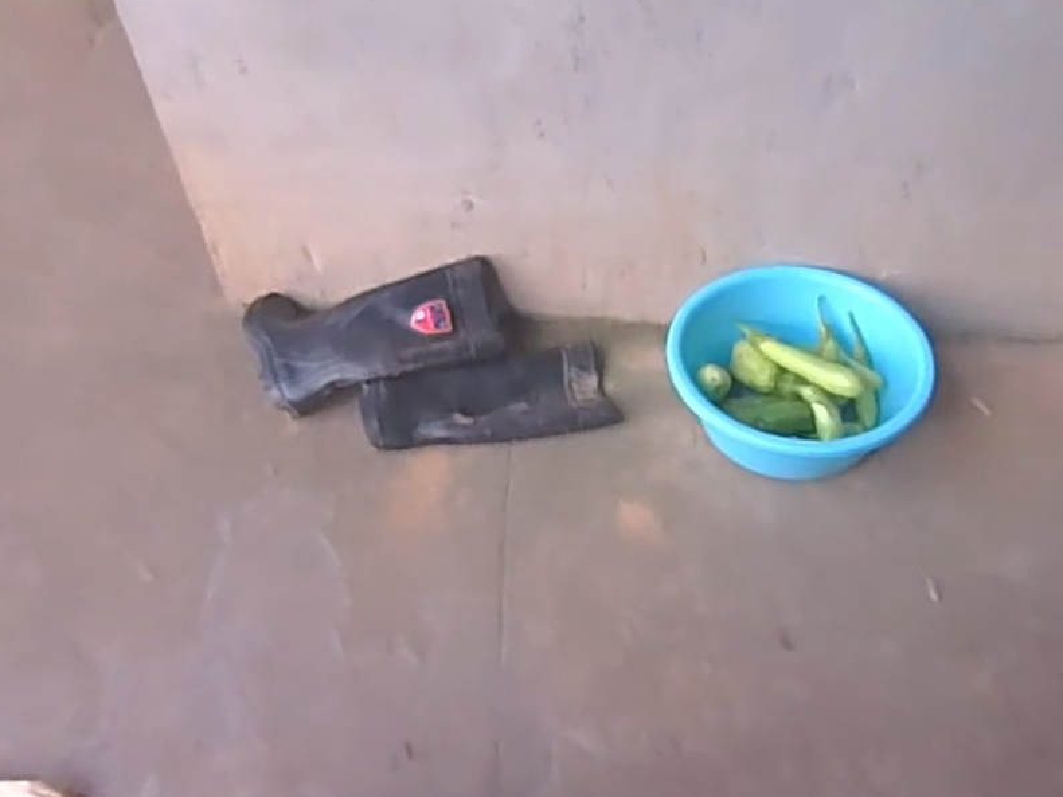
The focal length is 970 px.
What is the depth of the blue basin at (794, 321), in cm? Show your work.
Opposite edges: (666, 370), (938, 371)
Actual size ≈ 38.6 cm
Apparent size = √((938 − 666)² + (371 − 370)²) = 272 px
Depth = focal length × actual size ÷ apparent size = 970 × 38.6 ÷ 272 = 137.7 cm
